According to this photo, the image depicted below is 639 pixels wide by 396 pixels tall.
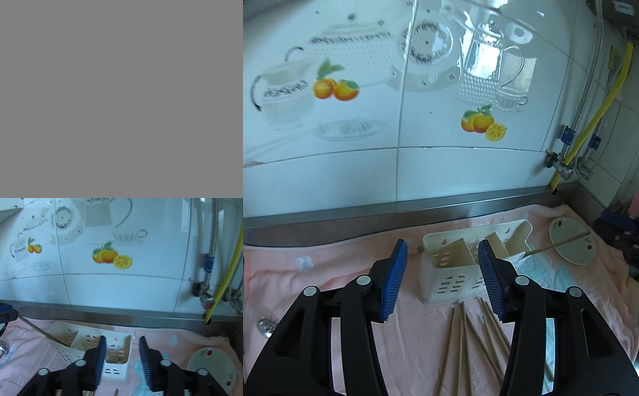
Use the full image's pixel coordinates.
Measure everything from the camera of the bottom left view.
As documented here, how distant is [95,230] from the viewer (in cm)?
26.4

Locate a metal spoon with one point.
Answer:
(3,348)

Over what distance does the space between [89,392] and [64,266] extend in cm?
35.0

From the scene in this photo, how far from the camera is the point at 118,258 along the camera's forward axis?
0.30 m

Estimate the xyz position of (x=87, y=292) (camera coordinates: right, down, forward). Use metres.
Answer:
(-0.098, -0.013, 0.361)

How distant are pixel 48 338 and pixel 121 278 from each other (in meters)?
0.23

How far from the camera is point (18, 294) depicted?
1.338 ft

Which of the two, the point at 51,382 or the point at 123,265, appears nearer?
the point at 51,382

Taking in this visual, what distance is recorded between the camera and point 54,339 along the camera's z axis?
24.3 cm

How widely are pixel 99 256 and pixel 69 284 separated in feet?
0.43

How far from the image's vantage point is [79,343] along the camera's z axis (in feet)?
0.91

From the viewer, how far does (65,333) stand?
0.967ft

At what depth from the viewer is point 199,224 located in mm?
217

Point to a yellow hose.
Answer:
[234, 260]

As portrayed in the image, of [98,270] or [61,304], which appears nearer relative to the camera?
[98,270]

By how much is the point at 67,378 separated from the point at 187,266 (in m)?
0.32

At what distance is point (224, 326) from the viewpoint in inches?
12.71

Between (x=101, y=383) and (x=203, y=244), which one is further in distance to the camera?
(x=101, y=383)

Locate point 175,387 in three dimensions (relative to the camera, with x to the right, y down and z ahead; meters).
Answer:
(0.030, 0.049, 0.052)
